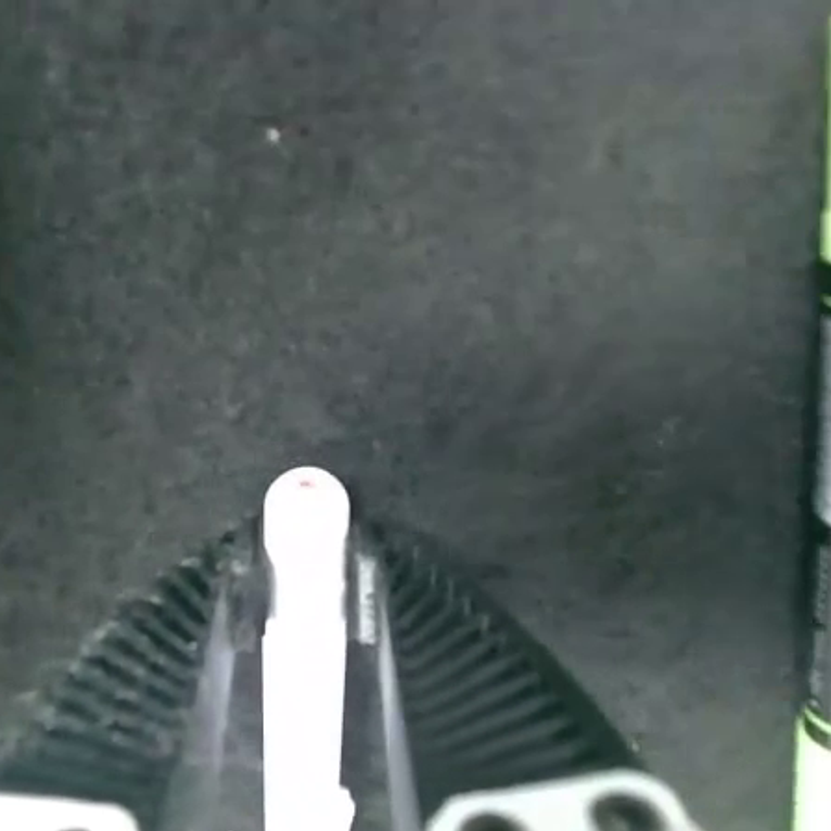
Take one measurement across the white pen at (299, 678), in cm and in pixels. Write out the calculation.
True size ≈ 1.3 cm
Opposite edges: (262, 679), (343, 678)
Size in pixels = √((343 − 262)² + (679 − 678)²) = 81 px
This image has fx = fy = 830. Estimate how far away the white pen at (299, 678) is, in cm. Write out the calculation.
Depth = focal length × true size ÷ size in pixels = 830 × 1.3 ÷ 81 = 13.3 cm
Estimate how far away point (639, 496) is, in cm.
11.6
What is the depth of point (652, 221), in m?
0.099
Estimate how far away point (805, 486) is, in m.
0.114
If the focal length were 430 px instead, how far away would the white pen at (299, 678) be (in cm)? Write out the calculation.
Depth = focal length × true size ÷ size in pixels = 430 × 1.3 ÷ 81 = 6.9 cm
